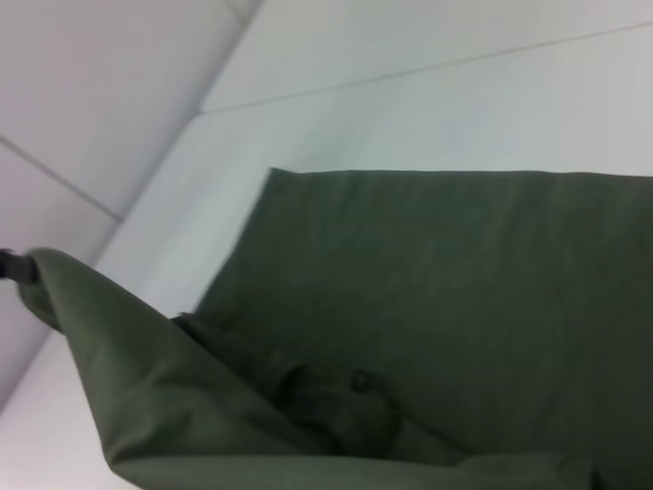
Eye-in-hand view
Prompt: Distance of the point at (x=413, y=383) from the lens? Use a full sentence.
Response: The distance from the camera to the point at (x=413, y=383) comes out to 41.1 centimetres.

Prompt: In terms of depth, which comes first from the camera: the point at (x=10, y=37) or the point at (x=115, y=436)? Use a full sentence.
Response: Of the point at (x=10, y=37) and the point at (x=115, y=436), nearest the camera position is the point at (x=115, y=436).

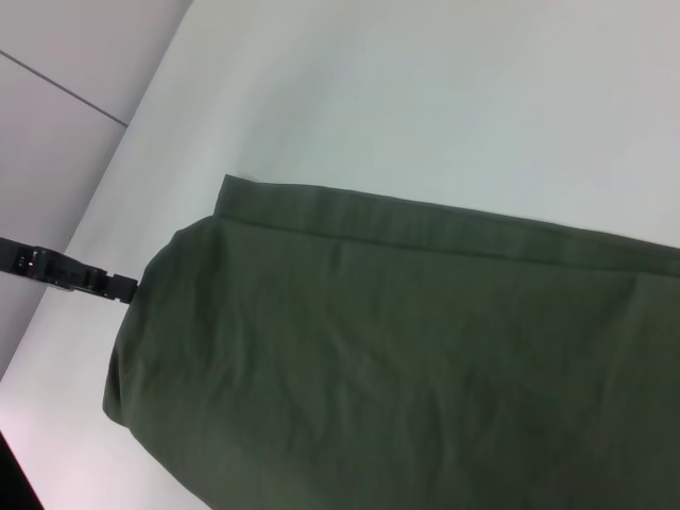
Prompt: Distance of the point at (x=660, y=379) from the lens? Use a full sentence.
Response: The distance from the camera to the point at (x=660, y=379) comes out to 26.4 centimetres.

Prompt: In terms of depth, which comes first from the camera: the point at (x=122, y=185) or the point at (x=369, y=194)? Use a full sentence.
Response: Of the point at (x=122, y=185) and the point at (x=369, y=194), nearest the camera position is the point at (x=369, y=194).

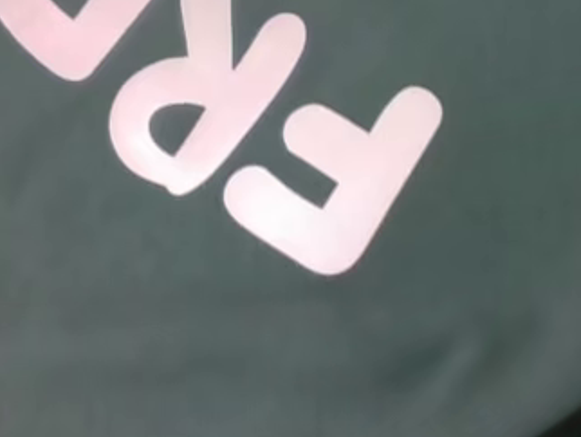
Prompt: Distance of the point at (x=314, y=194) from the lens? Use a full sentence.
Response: The distance from the camera to the point at (x=314, y=194) comes out to 24.2 centimetres.

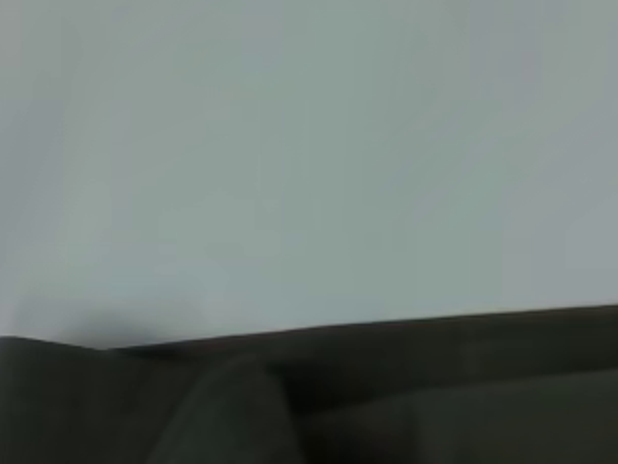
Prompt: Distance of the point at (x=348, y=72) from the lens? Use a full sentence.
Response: The distance from the camera to the point at (x=348, y=72) comes out to 30.5 centimetres.

